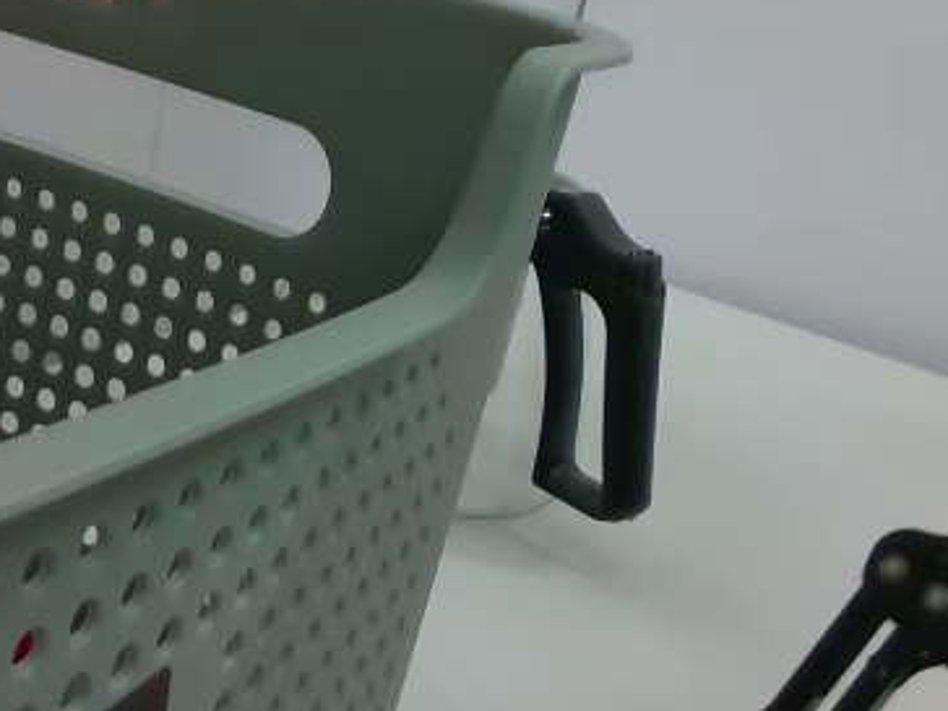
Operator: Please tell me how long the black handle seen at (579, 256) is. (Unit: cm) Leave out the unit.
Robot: 10.6
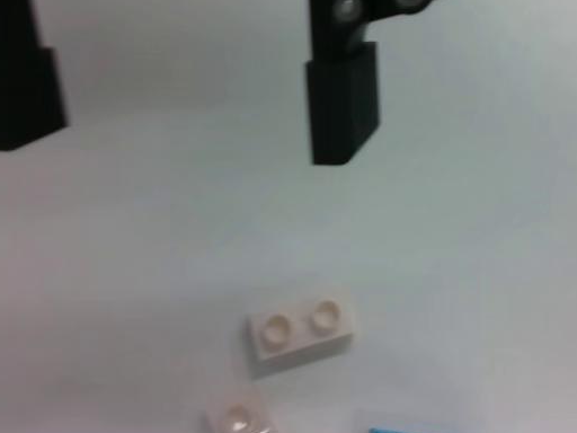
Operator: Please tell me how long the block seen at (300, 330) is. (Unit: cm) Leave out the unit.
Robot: 3.2
